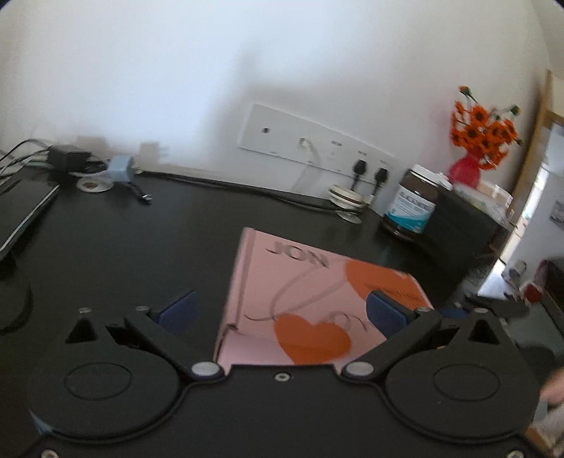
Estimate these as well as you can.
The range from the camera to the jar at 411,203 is 50 centimetres.
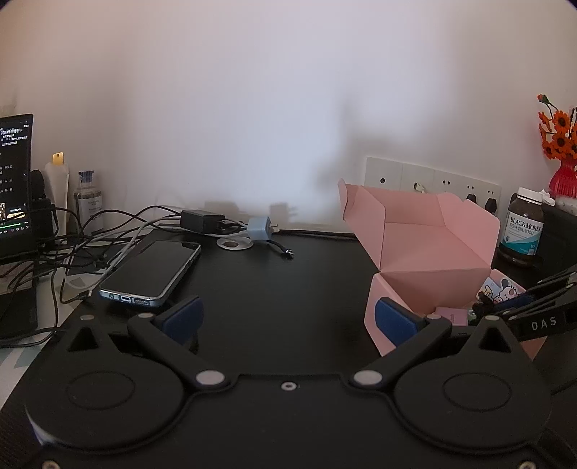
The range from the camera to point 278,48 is 42 centimetres.
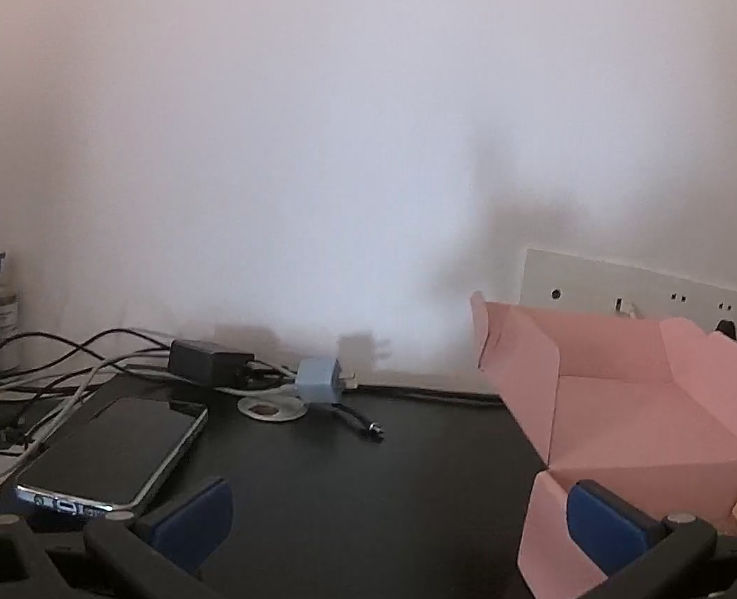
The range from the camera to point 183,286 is 51 centimetres.
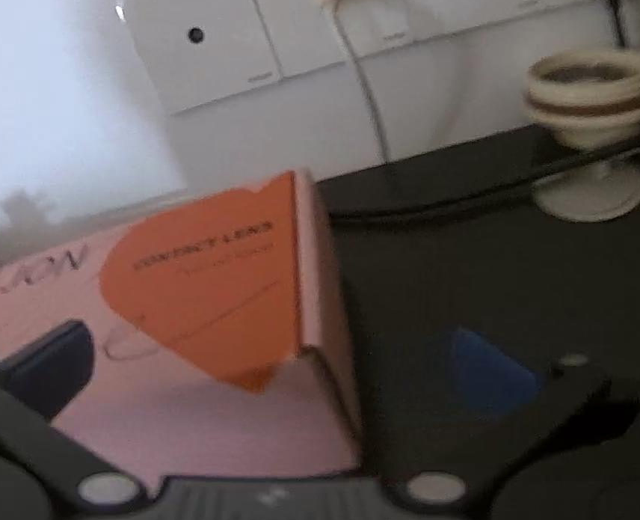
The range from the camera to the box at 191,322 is 18 centimetres.
